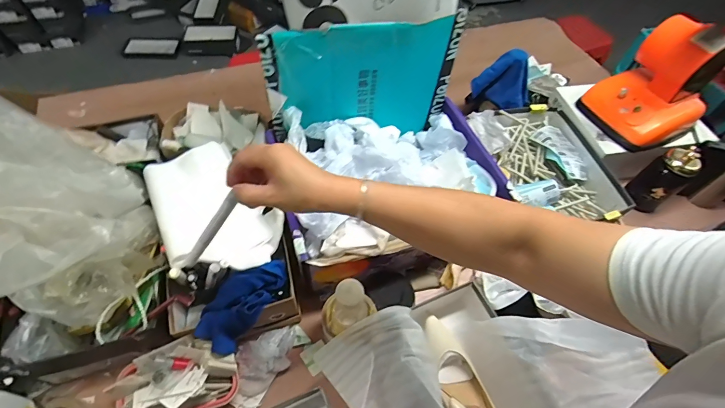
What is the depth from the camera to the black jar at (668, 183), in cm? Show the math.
Opposite edges: (634, 202), (699, 148)
Real size parallel to the image plane ≈ 18.2 cm
Size in pixels = √((699 − 634)² + (202 − 148)²) = 85 px
Focal length ≈ 370 px
Distance = focal length × real size / size in pixels = 370 × 18.2 / 85 = 79.2 cm
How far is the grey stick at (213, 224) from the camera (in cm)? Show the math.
Opposite edges: (235, 195), (186, 267)
Real size parallel to the image plane ≈ 10.8 cm
Size in pixels = √((235 − 186)² + (267 − 195)²) = 87 px
Distance = focal length × real size / size in pixels = 370 × 10.8 / 87 = 45.9 cm
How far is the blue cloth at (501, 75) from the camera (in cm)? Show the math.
Opposite edges: (466, 98), (527, 98)
Real size parallel to the image plane ≈ 14.6 cm
Size in pixels = 527 − 466 = 61 px
Distance = focal length × real size / size in pixels = 370 × 14.6 / 61 = 88.6 cm
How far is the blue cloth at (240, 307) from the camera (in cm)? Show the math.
Opposite edges: (284, 262), (211, 351)
Real size parallel to the image plane ≈ 17.9 cm
Size in pixels = √((284 − 211)² + (351 − 262)²) = 115 px
Distance = focal length × real size / size in pixels = 370 × 17.9 / 115 = 57.6 cm
